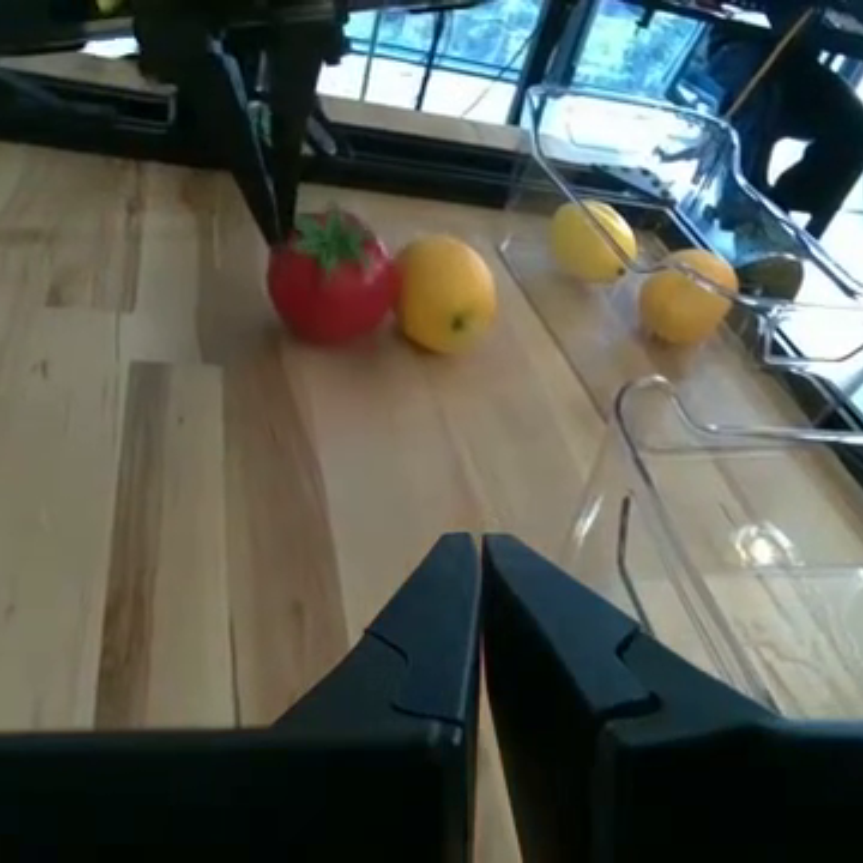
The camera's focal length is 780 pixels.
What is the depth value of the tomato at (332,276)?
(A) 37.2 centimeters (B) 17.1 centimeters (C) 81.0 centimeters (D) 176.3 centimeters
A
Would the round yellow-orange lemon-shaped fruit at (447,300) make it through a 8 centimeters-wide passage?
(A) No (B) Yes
B
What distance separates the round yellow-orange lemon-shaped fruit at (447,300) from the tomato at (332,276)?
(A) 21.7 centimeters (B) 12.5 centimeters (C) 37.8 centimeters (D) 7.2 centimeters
D
